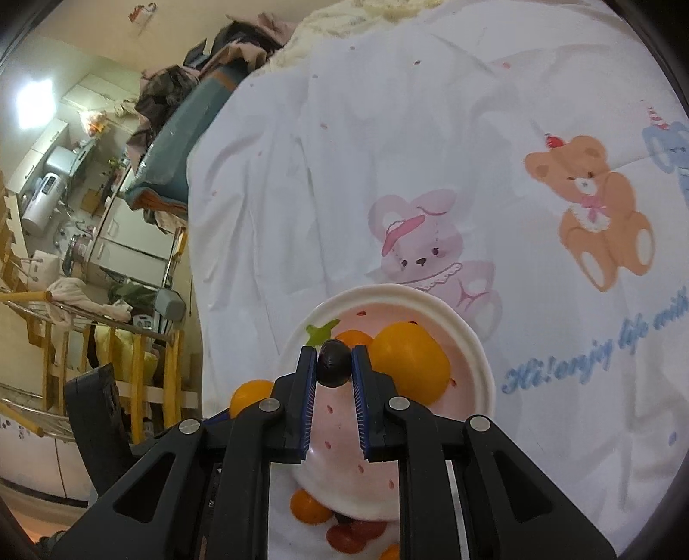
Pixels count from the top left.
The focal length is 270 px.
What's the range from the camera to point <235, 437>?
61 mm
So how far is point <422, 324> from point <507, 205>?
118 mm
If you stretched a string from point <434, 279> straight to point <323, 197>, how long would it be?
146 mm
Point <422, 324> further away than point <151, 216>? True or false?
False
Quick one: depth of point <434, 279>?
202 mm
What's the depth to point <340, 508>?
164 mm
